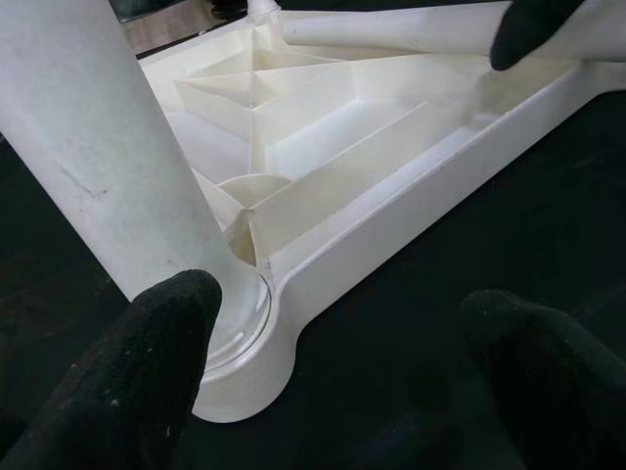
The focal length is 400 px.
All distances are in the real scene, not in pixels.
> Q: distance between the point at (541, 229) and the point at (55, 347)? Tell me briefly.
About 0.250 metres, straight-line.
> The point at (541, 229) vs the point at (446, 418): is the first one farther from the camera? Return a boolean.
true
> Depth to the point at (573, 103), please. Tell me briefly.
Close to 0.236 metres.
> Tell me which of the point at (363, 230) and the point at (55, 347) is more distant from the lens. Tell me briefly.
The farther one is the point at (55, 347).
